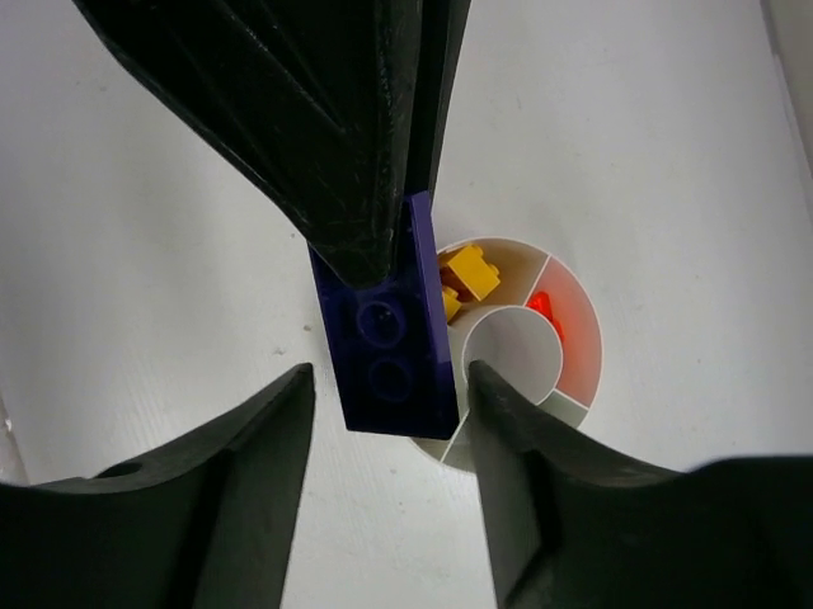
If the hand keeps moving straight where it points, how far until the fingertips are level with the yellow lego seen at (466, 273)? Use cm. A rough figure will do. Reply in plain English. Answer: Moving straight along its axis, the tool tip reaches the level of the yellow lego seen at (466, 273) after 13 cm.
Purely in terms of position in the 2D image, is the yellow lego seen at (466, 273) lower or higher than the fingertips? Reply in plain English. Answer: In the 2D image, the yellow lego seen at (466, 273) appears higher than the fingertips.
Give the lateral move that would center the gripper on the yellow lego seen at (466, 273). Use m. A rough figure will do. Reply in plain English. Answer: The left/right displacement of the yellow lego seen at (466, 273) relative to the tool tip is 0.04 m to the right.
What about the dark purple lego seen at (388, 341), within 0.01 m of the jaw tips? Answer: no
